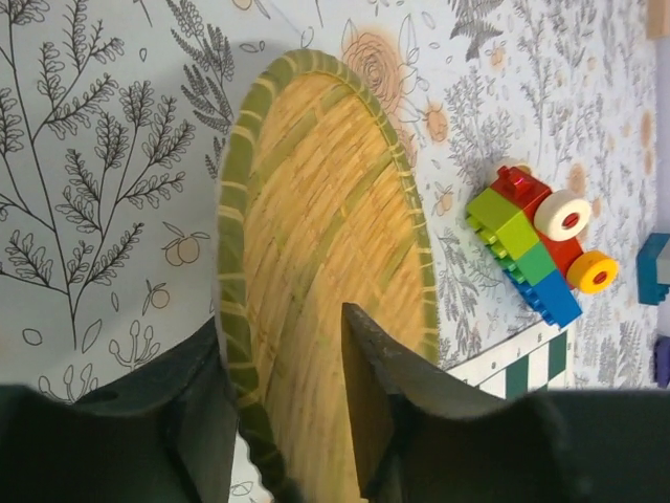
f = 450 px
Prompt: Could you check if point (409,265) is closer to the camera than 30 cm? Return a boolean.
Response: true

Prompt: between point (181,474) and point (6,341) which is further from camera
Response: point (6,341)

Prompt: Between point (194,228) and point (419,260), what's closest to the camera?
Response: point (194,228)

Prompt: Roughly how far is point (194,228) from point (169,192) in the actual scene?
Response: approximately 1.6 cm

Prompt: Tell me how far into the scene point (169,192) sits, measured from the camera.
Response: approximately 15.6 cm

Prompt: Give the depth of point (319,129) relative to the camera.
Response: approximately 16.2 cm

